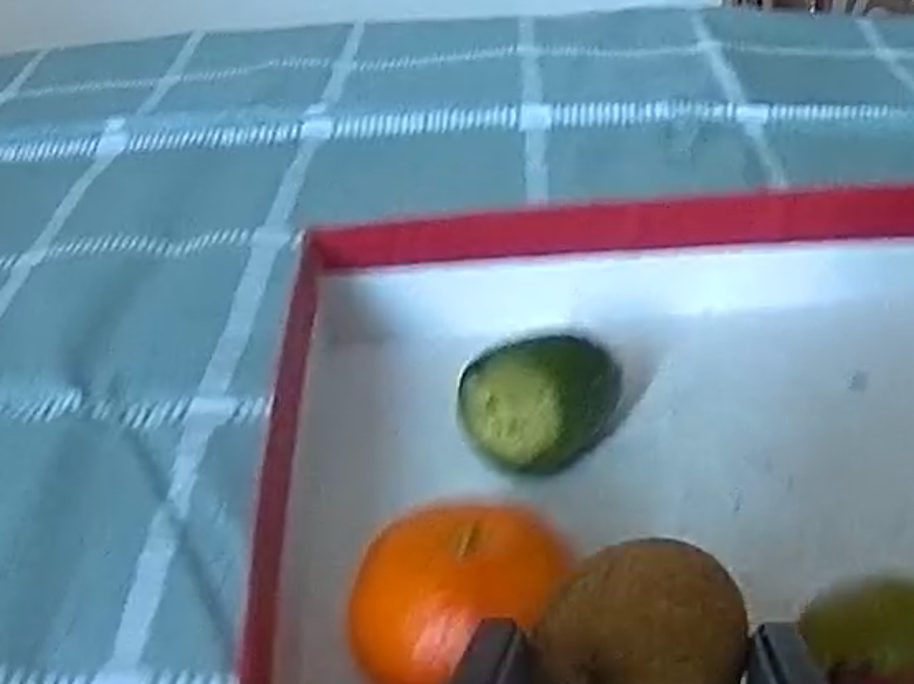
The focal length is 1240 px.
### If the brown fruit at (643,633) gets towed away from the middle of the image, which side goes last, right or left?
Left.

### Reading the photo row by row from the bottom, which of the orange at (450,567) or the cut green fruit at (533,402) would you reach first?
The orange.

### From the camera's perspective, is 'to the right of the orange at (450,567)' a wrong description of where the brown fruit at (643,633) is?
No.

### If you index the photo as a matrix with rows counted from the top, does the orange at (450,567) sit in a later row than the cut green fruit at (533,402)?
Yes.

